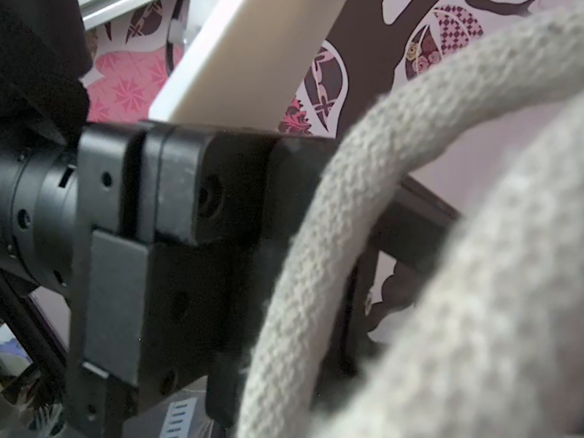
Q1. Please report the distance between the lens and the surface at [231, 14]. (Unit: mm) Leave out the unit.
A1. 109

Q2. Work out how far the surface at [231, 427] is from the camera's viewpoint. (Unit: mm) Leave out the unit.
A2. 116

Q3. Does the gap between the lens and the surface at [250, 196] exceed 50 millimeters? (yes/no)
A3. yes

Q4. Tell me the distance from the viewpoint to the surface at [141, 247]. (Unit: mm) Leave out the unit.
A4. 89

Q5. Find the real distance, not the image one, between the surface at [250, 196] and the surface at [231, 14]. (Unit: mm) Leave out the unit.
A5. 39

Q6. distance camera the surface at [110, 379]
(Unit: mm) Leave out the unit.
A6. 97

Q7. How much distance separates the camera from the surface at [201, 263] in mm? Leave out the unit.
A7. 101

